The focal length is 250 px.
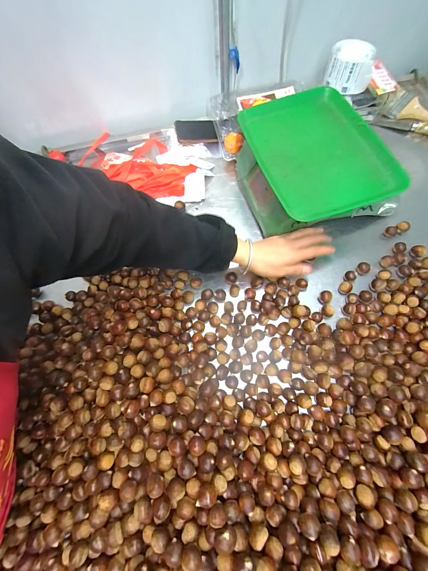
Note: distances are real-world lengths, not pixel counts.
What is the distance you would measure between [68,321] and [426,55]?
1.218 meters

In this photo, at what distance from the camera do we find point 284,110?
0.498 meters

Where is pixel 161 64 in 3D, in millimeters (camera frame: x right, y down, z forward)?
(-117, -488, 544)

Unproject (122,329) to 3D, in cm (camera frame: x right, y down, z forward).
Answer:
(-15.3, 7.4, 41.4)

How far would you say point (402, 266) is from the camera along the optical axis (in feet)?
1.504

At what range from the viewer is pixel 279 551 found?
11.28 inches

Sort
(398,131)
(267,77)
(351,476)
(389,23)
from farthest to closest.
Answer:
1. (267,77)
2. (389,23)
3. (398,131)
4. (351,476)

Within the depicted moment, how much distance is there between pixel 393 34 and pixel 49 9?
0.871m

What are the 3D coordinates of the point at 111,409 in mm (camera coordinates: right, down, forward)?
(-153, 185, 369)

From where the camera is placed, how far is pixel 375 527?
302 mm

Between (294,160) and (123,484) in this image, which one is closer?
(123,484)

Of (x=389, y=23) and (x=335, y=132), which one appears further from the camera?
(x=389, y=23)

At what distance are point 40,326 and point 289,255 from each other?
1.594 feet

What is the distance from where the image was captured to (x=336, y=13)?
0.654 metres

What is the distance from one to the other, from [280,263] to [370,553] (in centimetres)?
38.1

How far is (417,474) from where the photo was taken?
319 millimetres

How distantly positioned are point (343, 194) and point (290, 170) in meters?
0.103

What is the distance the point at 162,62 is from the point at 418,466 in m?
0.851

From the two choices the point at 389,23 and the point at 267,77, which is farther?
the point at 267,77

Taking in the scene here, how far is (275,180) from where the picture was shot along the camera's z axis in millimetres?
449

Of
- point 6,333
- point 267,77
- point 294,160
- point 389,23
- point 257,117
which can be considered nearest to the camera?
point 6,333

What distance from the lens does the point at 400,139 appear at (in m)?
0.604

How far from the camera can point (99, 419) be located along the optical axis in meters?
0.374
